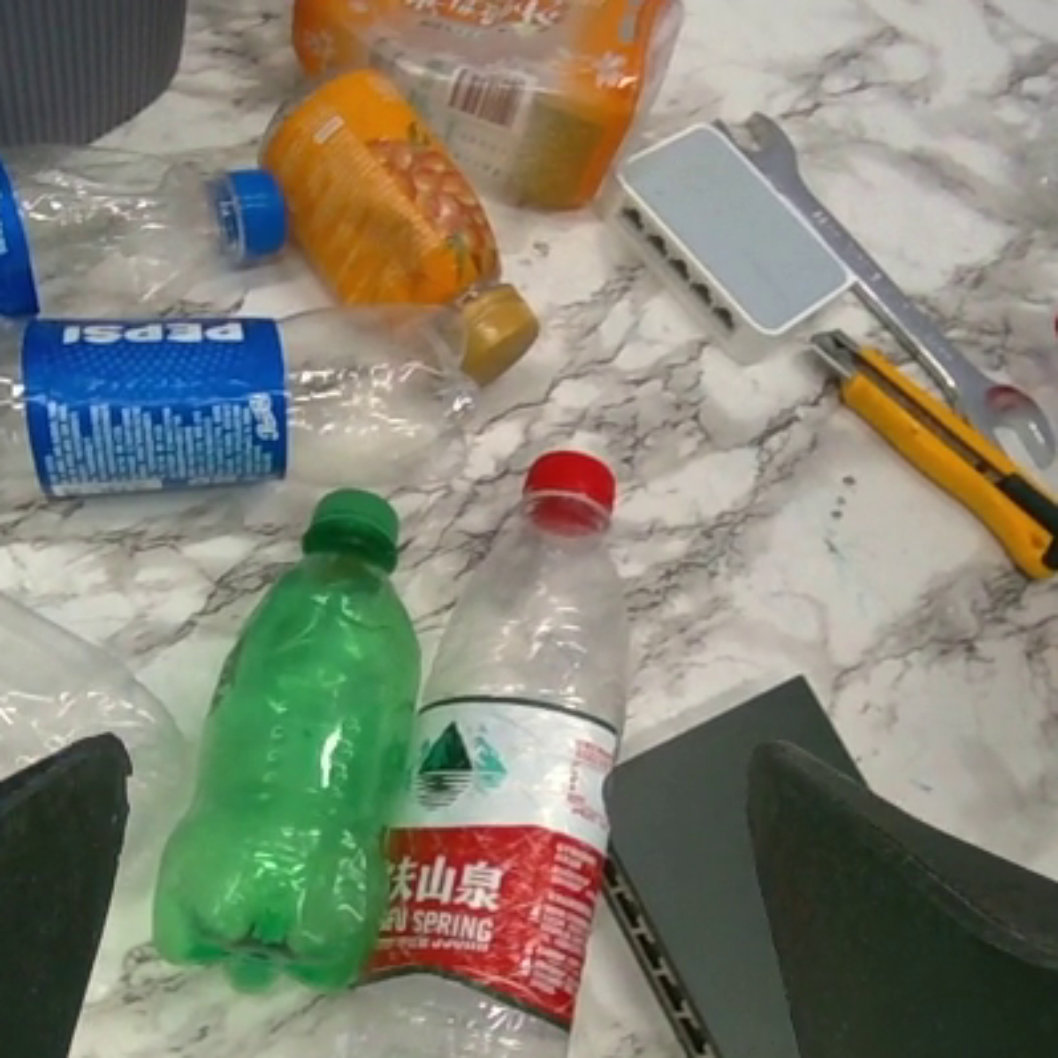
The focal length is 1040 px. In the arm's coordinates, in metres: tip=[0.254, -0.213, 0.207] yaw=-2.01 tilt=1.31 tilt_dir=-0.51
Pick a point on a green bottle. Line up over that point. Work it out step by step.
Green bottle: pixel (271, 884)
Going straight down, the gripper lands at: (316, 910)
Gap right in the image ~ -0.012 m
Gap up in the image ~ 0.004 m
Image right, in the arm's axes = (cos(yaw), sin(yaw)) = (cos(-2.01), sin(-2.01)) = (-0.425, -0.905)
Image up, in the arm's axes = (-sin(yaw), cos(yaw)) = (0.905, -0.425)
Move = gap right * image right + gap up * image up = -0.012 * (-0.425, -0.905) + 0.004 * (0.905, -0.425) = (0.009, 0.009) m
Goal = tip + move = (0.254, -0.213) + (0.009, 0.009) = (0.263, -0.204) m
Length of the move = sqrt(0.009**2 + 0.009**2) = 0.013 m
Already lined up (within 0.02 m)? 0.013 < 0.02, so yes
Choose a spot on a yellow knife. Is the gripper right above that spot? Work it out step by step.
Yellow knife: pixel (932, 436)
Going straight down, the gripper lands at: (316, 910)
Gap right in the image ~ 0.257 m
Gap up in the image ~ 0.220 m
Image right, in the arm's axes = (cos(yaw), sin(yaw)) = (cos(-2.01), sin(-2.01)) = (-0.425, -0.905)
Image up, in the arm's axes = (-sin(yaw), cos(yaw)) = (0.905, -0.425)
Move = gap right * image right + gap up * image up = 0.257 * (-0.425, -0.905) + 0.220 * (0.905, -0.425) = (0.090, -0.326) m
Goal = tip + move = (0.254, -0.213) + (0.090, -0.326) = (0.344, -0.539) m
Length of the move = sqrt(0.090**2 + (-0.326)**2) = 0.338 m
Lined up (within 0.02 m)? 0.338 >= 0.02, so no
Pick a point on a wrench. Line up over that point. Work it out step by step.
Wrench: pixel (1000, 409)
Going straight down, the gripper lands at: (316, 910)
Gap right in the image ~ 0.305 m
Gap up in the image ~ 0.248 m
Image right, in the arm's axes = (cos(yaw), sin(yaw)) = (cos(-2.01), sin(-2.01)) = (-0.425, -0.905)
Image up, in the arm's axes = (-sin(yaw), cos(yaw)) = (0.905, -0.425)
Move = gap right * image right + gap up * image up = 0.305 * (-0.425, -0.905) + 0.248 * (0.905, -0.425) = (0.095, -0.381) m
Goal = tip + move = (0.254, -0.213) + (0.095, -0.381) = (0.349, -0.594) m
Length of the move = sqrt(0.095**2 + (-0.381)**2) = 0.393 m
Already lined up (within 0.02 m)? 0.393 >= 0.02, so no
